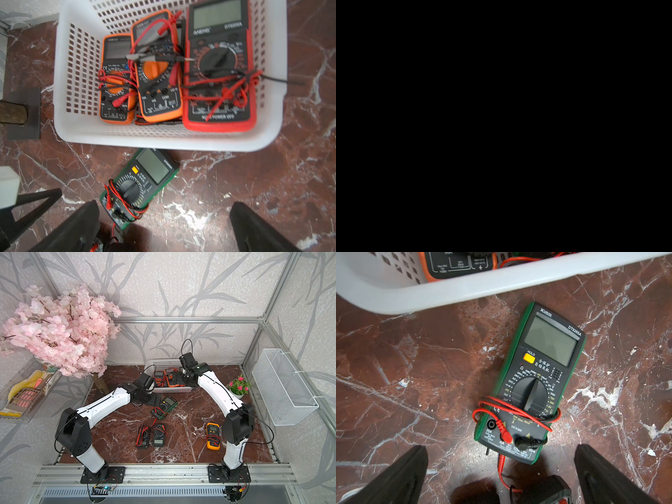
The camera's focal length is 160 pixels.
Up or down in image to aim the fingers at the basket @ 519,279: Up.
the basket @ 519,279 left-right offset from the gripper axis: Right 13 mm.
the green multimeter @ 531,383 from gripper fingertips: 97 mm.
